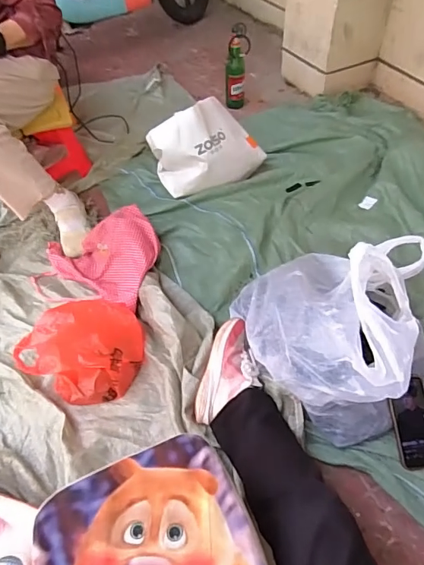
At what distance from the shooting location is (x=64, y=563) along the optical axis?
1.801 feet

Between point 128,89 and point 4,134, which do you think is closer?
point 4,134

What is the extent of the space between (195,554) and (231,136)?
1107mm

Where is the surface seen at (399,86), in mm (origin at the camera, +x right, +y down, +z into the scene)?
(707, -742, 1678)

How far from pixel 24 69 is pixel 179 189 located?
20.41 inches

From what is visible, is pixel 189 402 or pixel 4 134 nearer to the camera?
pixel 189 402

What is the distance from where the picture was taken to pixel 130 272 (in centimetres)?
113.4

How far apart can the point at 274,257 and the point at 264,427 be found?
53.7 cm

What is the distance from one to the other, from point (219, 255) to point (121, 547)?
80.0 centimetres

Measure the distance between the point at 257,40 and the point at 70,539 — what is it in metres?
2.347

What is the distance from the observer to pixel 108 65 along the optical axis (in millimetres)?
2266

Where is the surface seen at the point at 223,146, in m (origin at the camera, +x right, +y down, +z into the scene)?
(0.034, -0.399, 1.301)

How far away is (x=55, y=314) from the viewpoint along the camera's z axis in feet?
3.031

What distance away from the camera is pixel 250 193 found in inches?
55.86

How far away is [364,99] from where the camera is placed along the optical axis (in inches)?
62.86

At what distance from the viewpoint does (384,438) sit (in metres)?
0.855

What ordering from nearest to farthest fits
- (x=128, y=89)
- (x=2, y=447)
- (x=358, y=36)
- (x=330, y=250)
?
(x=2, y=447)
(x=330, y=250)
(x=358, y=36)
(x=128, y=89)

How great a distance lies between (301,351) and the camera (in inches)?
32.12

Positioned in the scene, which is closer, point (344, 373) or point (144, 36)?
point (344, 373)

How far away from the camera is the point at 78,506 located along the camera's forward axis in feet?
1.927

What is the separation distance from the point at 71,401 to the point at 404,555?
27.19 inches

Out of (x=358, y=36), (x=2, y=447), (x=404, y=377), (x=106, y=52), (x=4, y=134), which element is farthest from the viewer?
(x=106, y=52)

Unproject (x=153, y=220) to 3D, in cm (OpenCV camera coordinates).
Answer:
(-18.1, -19.0, 136.4)
